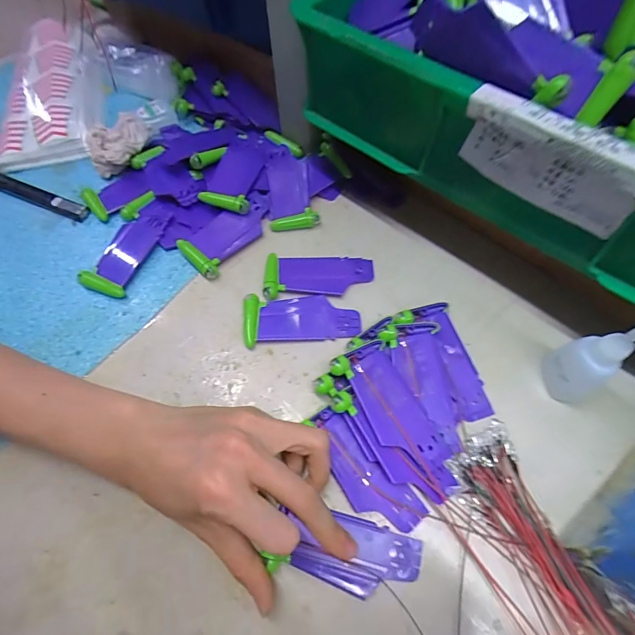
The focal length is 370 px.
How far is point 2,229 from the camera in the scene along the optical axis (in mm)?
340

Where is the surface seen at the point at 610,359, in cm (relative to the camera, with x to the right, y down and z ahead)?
(17.3, 2.5, 22.0)

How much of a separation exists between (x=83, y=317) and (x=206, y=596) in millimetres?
218

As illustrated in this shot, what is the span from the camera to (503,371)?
272 mm

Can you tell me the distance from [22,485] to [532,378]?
1.168ft

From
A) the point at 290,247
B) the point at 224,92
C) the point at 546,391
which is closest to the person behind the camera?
the point at 546,391

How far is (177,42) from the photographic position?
38.2cm

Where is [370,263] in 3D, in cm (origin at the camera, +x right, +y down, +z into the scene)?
(4.5, -4.7, 31.9)

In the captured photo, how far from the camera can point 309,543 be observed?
22.3 cm

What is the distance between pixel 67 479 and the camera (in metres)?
0.244

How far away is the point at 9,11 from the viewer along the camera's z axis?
1.928 ft

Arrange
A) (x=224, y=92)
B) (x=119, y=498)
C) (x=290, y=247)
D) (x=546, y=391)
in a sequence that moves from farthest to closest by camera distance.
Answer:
(x=224, y=92) → (x=290, y=247) → (x=546, y=391) → (x=119, y=498)

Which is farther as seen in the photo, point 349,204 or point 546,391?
point 349,204

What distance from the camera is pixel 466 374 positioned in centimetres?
26.9

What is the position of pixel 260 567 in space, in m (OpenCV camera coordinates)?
(-0.032, 0.141, 0.210)

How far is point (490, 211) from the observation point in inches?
10.66

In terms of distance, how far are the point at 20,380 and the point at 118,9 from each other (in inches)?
16.20

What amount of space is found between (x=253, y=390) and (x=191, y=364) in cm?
5.2

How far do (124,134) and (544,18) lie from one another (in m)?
0.333

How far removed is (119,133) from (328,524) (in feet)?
1.218

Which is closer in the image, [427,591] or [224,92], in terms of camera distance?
[427,591]

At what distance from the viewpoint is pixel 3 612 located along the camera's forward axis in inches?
8.38
